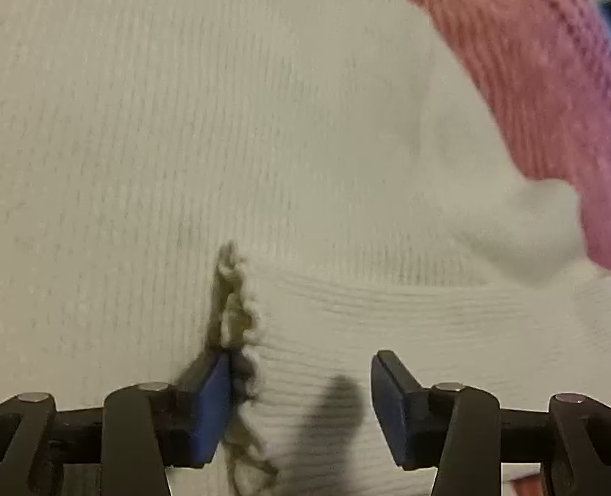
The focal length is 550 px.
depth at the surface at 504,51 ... 34.5 cm
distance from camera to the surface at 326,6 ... 23.3 cm
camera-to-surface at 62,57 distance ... 14.6 cm
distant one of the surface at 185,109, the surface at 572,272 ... The surface at 572,272
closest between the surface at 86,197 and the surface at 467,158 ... The surface at 86,197
